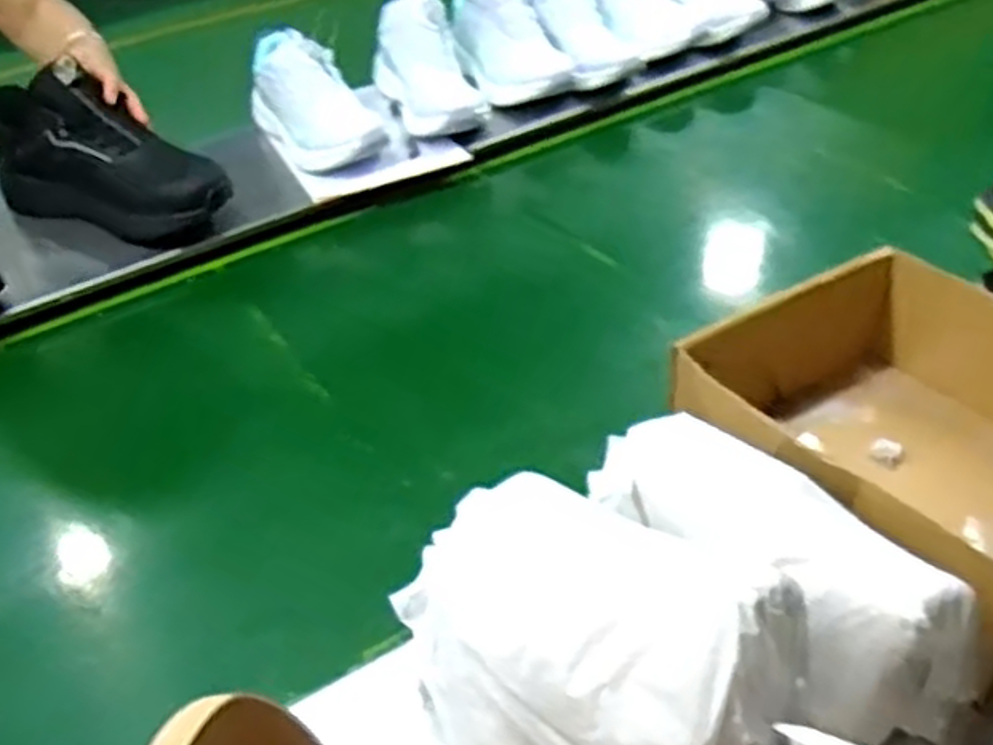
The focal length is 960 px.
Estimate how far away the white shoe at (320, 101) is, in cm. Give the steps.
Opposite edges: (260, 38), (360, 164)
Actual size parallel to the image plane ≈ 19.3 cm
Size in pixels = √((360 - 260)² + (164 - 38)²) = 161 px
Distance from the camera = focal length × actual size / size in pixels = 960 × 19.3 / 161 = 115.1 cm
